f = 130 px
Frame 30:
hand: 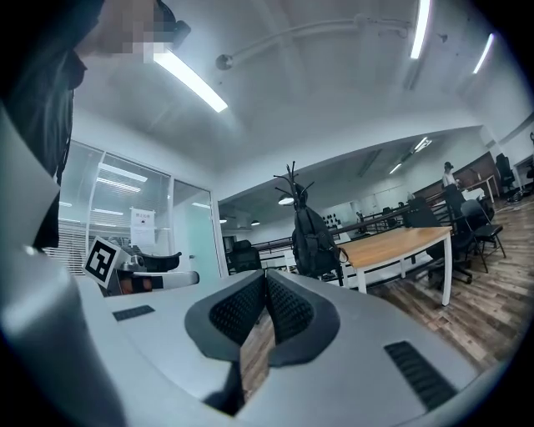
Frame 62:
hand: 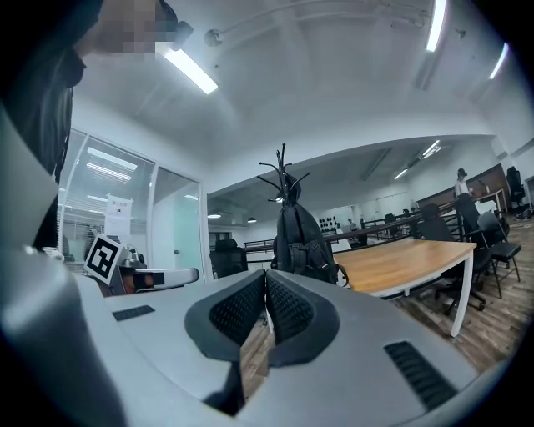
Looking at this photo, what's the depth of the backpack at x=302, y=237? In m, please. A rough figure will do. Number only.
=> 0.6
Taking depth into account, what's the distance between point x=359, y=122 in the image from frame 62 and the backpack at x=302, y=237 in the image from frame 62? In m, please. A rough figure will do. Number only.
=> 2.2
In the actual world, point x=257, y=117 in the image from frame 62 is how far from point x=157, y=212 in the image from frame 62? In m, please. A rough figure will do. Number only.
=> 2.5
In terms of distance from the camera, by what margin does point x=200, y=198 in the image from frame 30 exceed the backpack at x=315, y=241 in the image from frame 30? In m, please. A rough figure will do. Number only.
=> 1.5
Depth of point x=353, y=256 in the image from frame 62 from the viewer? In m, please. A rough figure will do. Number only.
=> 1.1
